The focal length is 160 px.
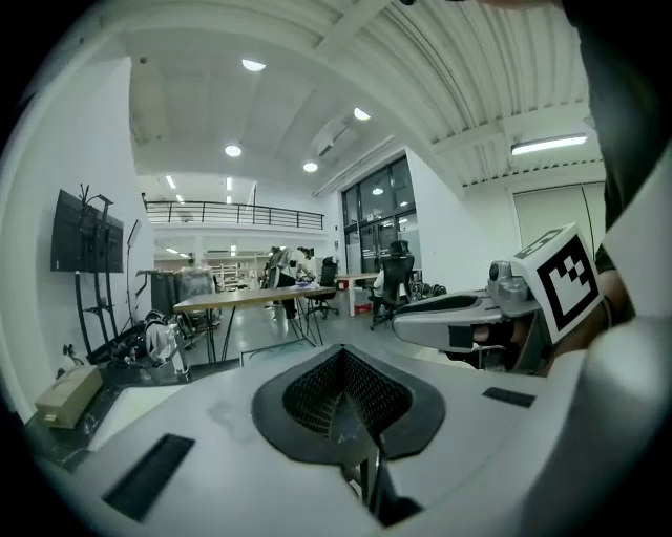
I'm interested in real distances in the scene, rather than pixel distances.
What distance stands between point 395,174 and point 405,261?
399.5 cm

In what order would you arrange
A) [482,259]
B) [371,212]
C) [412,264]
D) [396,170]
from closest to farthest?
[412,264]
[482,259]
[396,170]
[371,212]

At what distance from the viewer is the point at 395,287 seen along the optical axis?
6.580 feet

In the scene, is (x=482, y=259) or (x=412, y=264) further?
(x=482, y=259)

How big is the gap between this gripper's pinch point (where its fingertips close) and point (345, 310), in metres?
3.191

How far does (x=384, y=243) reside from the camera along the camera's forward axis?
515.1 cm

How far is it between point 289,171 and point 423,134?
5933 millimetres

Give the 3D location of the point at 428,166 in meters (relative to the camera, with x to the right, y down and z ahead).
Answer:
(1.302, -1.497, 1.896)

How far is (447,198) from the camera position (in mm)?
3077

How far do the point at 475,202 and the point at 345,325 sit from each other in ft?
11.894

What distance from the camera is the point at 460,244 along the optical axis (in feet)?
9.945

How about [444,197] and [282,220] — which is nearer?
[444,197]

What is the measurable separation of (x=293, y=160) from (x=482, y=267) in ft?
23.007

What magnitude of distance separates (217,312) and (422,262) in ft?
15.370

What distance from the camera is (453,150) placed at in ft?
5.169

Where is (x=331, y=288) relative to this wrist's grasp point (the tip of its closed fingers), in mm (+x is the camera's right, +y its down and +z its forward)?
(-69, 98, 1053)

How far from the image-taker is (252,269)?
578.1 cm

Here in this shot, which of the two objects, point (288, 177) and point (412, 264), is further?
point (288, 177)

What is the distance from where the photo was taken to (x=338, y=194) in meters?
6.213

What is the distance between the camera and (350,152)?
498.9 centimetres

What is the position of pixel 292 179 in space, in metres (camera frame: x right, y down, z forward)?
(-1.979, -3.737, 6.011)

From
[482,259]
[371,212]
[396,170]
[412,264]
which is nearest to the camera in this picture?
[412,264]

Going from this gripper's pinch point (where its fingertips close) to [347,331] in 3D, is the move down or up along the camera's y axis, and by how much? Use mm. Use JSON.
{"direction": "down", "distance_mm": 848}

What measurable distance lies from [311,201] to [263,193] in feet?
6.921

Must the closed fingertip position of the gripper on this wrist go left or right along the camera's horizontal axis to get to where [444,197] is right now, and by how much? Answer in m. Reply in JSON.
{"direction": "right", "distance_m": 2.441}

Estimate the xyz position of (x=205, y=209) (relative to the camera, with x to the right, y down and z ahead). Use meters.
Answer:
(-4.761, -2.111, 4.439)

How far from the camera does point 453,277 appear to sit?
3.224 metres
